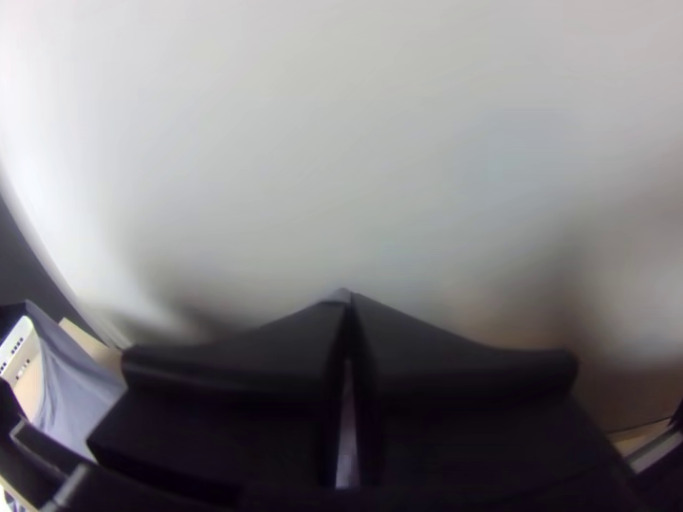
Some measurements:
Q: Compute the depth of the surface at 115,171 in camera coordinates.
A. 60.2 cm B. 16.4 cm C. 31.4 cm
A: C.
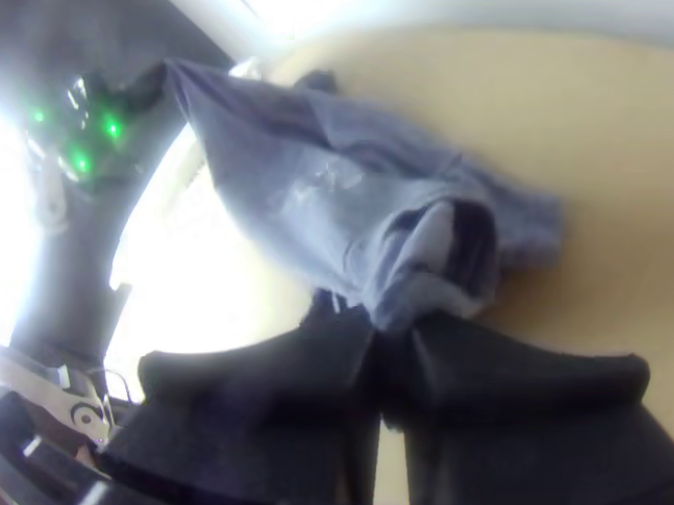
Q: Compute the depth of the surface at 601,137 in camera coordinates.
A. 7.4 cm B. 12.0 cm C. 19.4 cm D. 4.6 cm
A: C.
